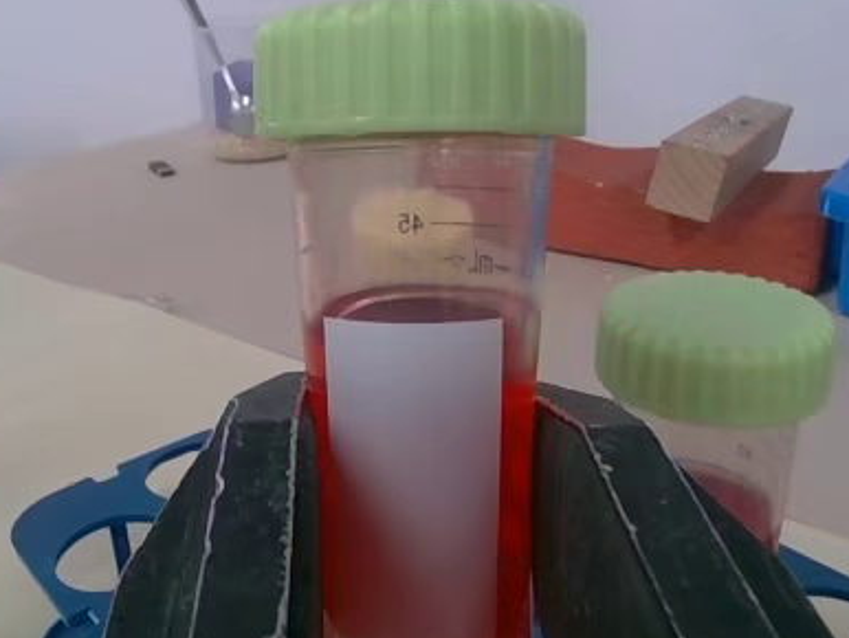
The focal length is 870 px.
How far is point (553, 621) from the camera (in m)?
0.085
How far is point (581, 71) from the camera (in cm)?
8.0
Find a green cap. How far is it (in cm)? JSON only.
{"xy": [392, 62], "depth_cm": 6.9}
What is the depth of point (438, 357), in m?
0.077
